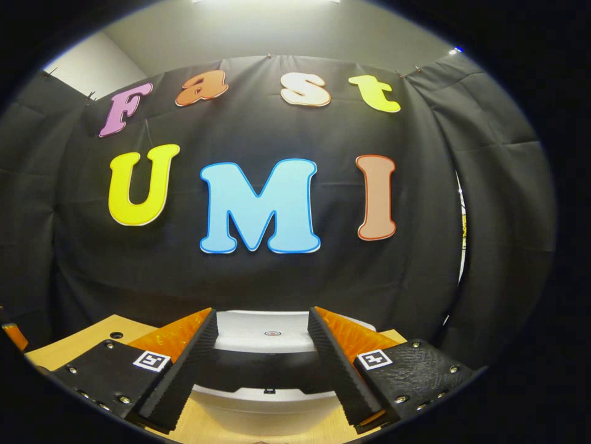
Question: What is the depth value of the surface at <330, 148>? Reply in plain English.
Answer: About 57.2 cm from the camera.

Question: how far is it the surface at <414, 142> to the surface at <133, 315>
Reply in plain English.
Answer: 132.8 cm or so.

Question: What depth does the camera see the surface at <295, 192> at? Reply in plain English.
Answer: I'd estimate 54.3 cm.

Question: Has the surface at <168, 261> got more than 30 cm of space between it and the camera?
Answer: yes

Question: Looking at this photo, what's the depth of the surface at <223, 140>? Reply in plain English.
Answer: The surface at <223, 140> sits about 53.1 cm away.

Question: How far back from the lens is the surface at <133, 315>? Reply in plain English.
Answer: It's about 48.1 cm away.

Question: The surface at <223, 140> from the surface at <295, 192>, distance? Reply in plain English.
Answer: roughly 28.9 cm

